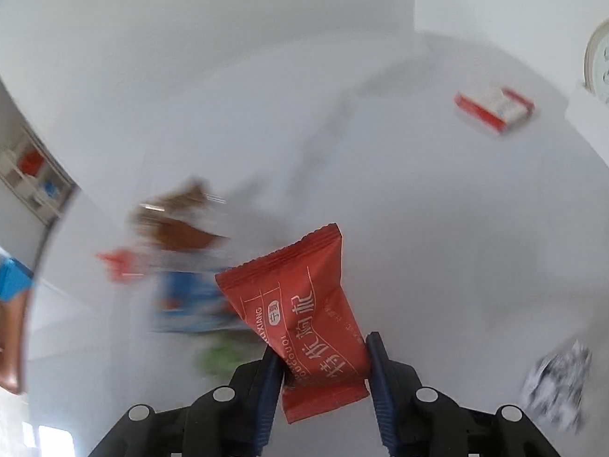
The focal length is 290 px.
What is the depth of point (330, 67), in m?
0.415
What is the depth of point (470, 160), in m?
0.278
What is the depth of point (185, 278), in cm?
20.1
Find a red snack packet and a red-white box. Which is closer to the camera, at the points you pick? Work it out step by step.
Red snack packet: pixel (307, 317), depth ≈ 11.8 cm
Red-white box: pixel (495, 107), depth ≈ 29.6 cm
Comparison: 11.8 < 29.6
Answer: red snack packet
